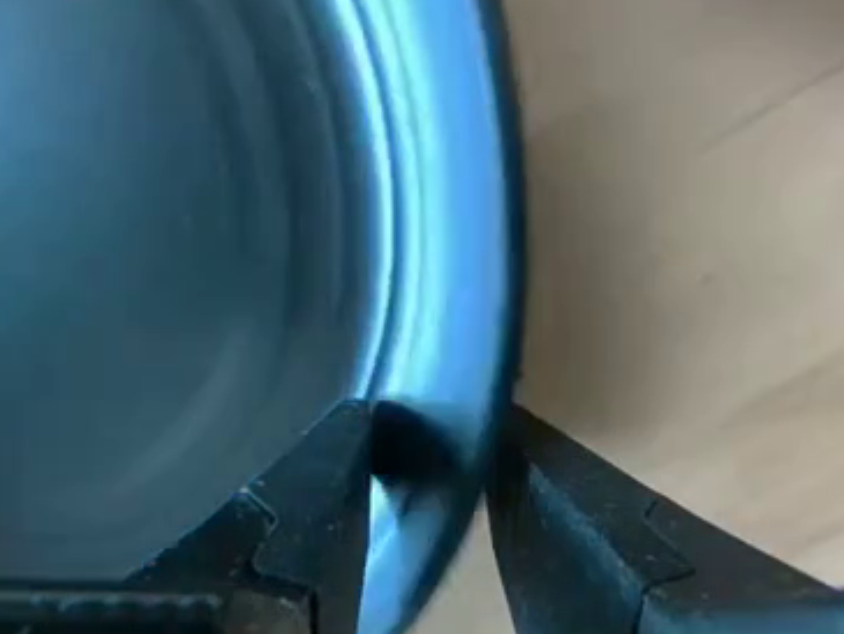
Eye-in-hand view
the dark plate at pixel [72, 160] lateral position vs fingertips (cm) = 5.6 to the left
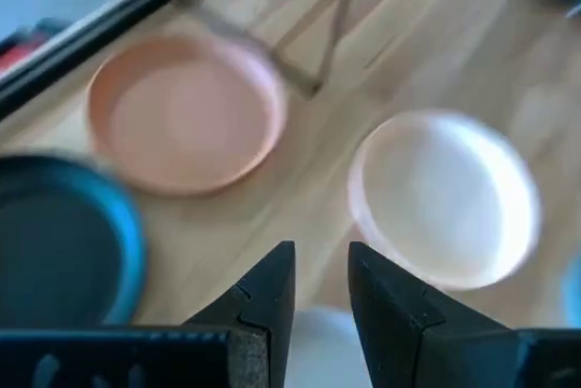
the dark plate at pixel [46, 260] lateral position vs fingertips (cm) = 21.3 to the left
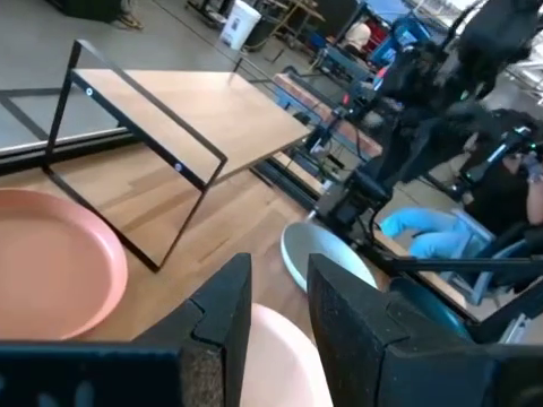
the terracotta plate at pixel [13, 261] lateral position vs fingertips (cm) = 24.2 to the left
